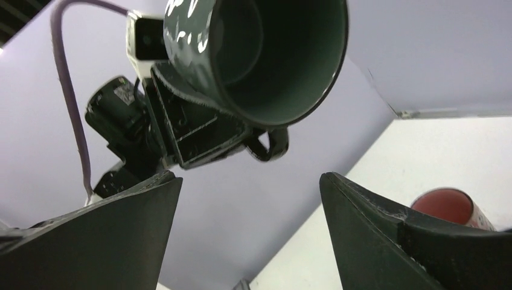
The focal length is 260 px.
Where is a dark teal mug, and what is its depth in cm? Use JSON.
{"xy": [256, 51], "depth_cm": 21.6}
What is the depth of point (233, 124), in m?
0.193
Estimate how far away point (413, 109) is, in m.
0.819
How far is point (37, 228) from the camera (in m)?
0.070
